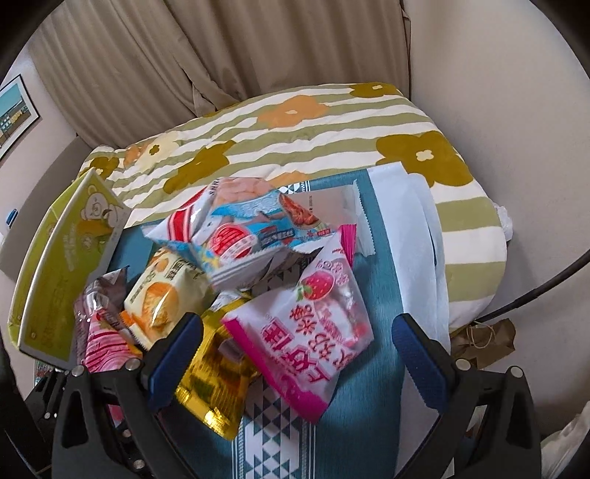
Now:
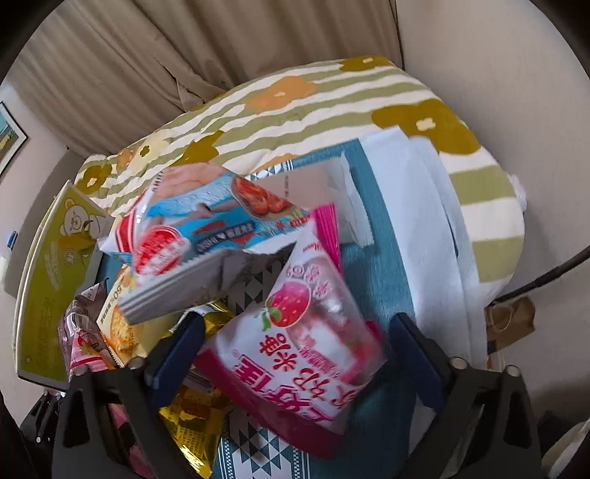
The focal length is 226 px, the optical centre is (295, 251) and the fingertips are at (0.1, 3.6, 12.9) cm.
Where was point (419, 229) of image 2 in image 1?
[409, 245]
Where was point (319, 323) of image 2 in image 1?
[335, 302]
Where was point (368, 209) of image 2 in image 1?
[371, 227]
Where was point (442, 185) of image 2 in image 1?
[430, 213]
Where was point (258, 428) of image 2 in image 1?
[272, 400]
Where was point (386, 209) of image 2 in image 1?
[384, 228]
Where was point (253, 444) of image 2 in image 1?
[266, 415]
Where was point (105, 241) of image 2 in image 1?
[152, 229]
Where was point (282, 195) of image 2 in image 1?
[309, 211]
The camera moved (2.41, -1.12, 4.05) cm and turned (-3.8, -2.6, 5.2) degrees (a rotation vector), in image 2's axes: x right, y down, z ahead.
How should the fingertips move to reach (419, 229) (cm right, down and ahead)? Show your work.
In image 1: (409, 245)
Lens distortion: large, but it has little effect on this depth
Corrected for the turn = (409, 245) rotated by (3.8, 2.6, -5.2) degrees = (421, 219)
Disparity in y = 219 - 229 = -10 px
Pixels from centre = 219 - 251 = -32 px
Depth = (focal length · move down - pixels from centre · move ahead) / disparity = (226 · (-1.12) - (-32) · 4.05) / (-10) = (-253.12 - (-129.6)) / (-10) = -123.52 / (-10) = 12.4 cm
Right of the camera ≈ 7.6 cm
Down from the camera ≈ -1.4 cm
From the fingertips = (right, down, depth) - fingertips = (7.6, -1.4, 12.4) - (0.1, 3.6, 12.9) = (7.5, -5.0, -0.5) cm
Between the fingers? no
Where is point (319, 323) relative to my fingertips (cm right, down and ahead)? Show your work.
In image 1: (335, 302)
Lens distortion: small
Corrected for the turn = (335, 302) rotated by (3.8, 2.6, -5.2) degrees = (349, 283)
Disparity in y = 283 - 323 = -40 px
Pixels from centre = 283 - 251 = 32 px
Depth = (focal length · move down - pixels from centre · move ahead) / disparity = (226 · (-1.12) - 32 · 4.05) / (-40) = (-253.12 - 129.6) / (-40) = -382.72 / (-40) = 9.6 cm
Right of the camera = (x - centre x) · depth / focal length = (319 - 295) · 9.6 / 226 = 1.0 cm
Down from the camera = (y - centre y) · depth / focal length = (323 - 251) · 9.6 / 226 = 3.1 cm
From the fingertips = (right, down, depth) - fingertips = (1.0, 3.1, 9.6) - (0.1, 3.6, 12.9) = (0.9, -0.5, -3.3) cm
Between the fingers? maybe
